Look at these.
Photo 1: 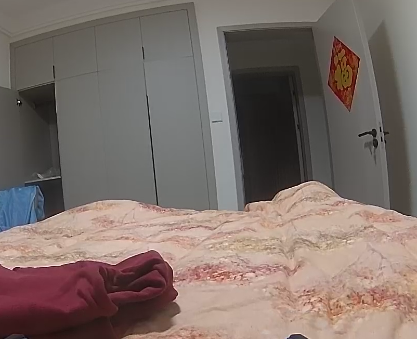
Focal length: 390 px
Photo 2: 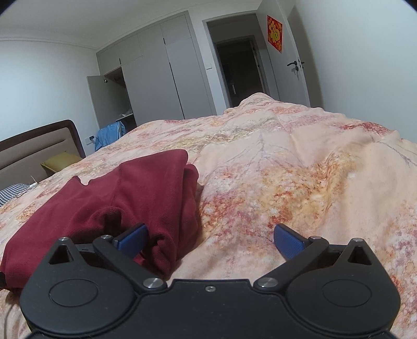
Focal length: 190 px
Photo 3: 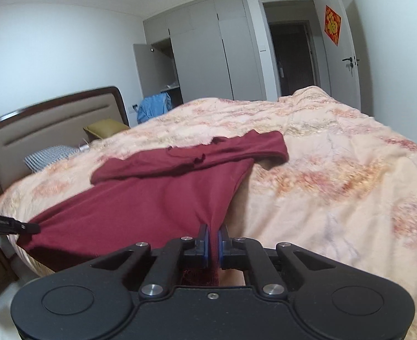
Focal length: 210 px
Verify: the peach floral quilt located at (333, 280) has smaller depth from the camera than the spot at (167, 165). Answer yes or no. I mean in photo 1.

Yes.

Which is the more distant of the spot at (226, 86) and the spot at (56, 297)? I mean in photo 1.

The spot at (226, 86).

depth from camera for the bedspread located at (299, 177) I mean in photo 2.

0.21 m.

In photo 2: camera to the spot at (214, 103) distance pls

2.81 m.

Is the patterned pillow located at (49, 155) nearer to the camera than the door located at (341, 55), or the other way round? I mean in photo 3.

The patterned pillow.

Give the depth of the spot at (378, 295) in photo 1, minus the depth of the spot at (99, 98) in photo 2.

-2.34 m.

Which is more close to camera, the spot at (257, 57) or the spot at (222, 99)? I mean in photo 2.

The spot at (222, 99).

